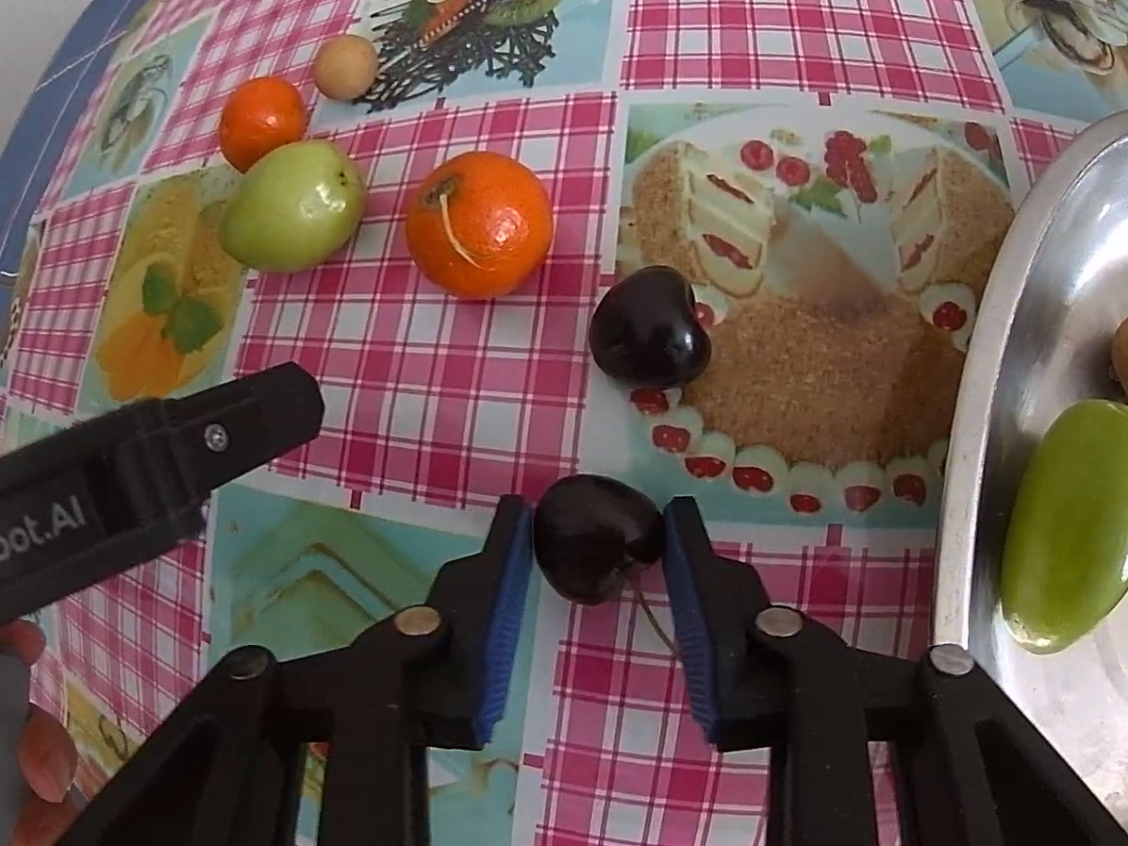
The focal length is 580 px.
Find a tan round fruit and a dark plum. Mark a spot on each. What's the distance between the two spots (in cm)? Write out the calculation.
Tan round fruit: pixel (346, 66), depth ≈ 17.5 cm
Dark plum: pixel (598, 530), depth ≈ 11.3 cm
Offset in the image plane ≈ 16.5 cm
Depth offset = 17.5 - 11.3 = 6.2 cm
Straight-line distance = √(offset in the image plane² + depth offset²) = √(16.5² + 6.2²) = 17.6 cm
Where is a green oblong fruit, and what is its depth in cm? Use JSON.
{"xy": [1064, 535], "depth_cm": 8.3}
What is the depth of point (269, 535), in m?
0.151
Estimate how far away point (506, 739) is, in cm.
12.2
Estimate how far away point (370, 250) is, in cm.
16.9
